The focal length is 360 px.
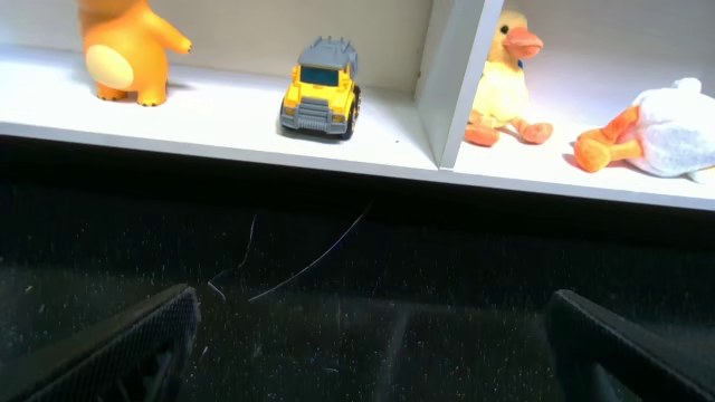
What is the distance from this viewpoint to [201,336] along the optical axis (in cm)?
25.3

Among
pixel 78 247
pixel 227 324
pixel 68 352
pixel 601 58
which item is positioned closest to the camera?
pixel 68 352

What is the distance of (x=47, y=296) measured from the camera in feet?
0.872

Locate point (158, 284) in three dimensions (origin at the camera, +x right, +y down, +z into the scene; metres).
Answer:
(-0.153, 0.066, 0.287)

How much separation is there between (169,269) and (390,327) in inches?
7.38

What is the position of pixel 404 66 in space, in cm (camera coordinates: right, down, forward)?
(6.8, -16.6, 44.2)

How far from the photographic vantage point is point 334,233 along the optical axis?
362mm

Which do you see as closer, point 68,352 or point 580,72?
point 68,352

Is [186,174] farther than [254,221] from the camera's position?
Yes

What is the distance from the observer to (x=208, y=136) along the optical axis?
298 millimetres

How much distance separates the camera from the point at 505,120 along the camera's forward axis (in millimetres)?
351

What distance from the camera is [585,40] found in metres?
0.373

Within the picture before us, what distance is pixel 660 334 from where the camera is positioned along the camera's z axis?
302mm

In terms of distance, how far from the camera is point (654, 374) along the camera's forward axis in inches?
2.40

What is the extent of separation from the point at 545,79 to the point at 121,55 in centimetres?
41.8

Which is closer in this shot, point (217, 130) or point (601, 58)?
point (217, 130)

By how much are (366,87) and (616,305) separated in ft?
1.143

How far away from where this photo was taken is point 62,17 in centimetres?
42.4

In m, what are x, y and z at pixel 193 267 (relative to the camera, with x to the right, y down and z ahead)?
(-0.131, 0.055, 0.305)

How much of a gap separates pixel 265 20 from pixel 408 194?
26.3 centimetres

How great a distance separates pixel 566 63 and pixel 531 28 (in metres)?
0.060

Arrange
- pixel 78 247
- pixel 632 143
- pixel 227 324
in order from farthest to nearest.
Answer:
1. pixel 632 143
2. pixel 78 247
3. pixel 227 324

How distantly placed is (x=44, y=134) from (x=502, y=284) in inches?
15.96
